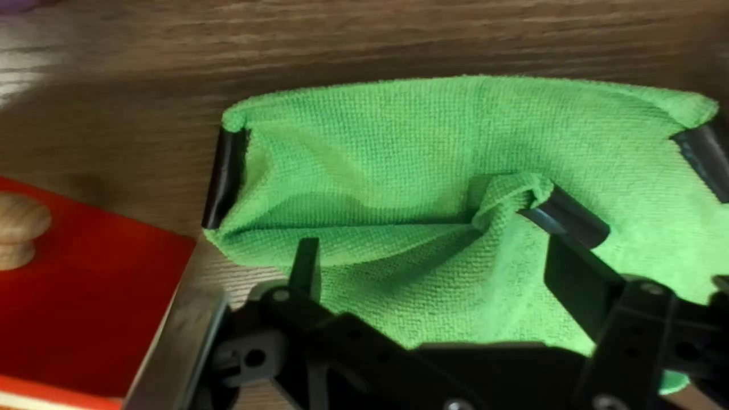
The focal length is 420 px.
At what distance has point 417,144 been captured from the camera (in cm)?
17.6

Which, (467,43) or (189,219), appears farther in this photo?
(189,219)

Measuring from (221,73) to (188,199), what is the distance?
0.062 metres

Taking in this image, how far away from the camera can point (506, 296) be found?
191mm

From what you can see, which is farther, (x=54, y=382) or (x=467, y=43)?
(x=467, y=43)

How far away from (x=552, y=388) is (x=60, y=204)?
20.2cm

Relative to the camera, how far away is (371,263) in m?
0.190

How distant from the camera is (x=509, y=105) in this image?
17.0 cm

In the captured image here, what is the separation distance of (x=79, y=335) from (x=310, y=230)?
9.0 centimetres

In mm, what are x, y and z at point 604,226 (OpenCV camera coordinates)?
(106, 9, 186)

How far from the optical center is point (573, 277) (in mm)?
141

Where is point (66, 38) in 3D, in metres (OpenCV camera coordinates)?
(-0.111, -0.062, 0.156)

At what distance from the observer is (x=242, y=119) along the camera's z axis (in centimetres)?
16.3

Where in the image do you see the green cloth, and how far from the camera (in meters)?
(398,165), 0.178 meters

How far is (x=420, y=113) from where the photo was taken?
16.9 centimetres

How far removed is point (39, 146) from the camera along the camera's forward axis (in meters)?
0.177

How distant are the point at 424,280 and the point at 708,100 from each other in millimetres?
137

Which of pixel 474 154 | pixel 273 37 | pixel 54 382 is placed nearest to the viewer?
pixel 54 382
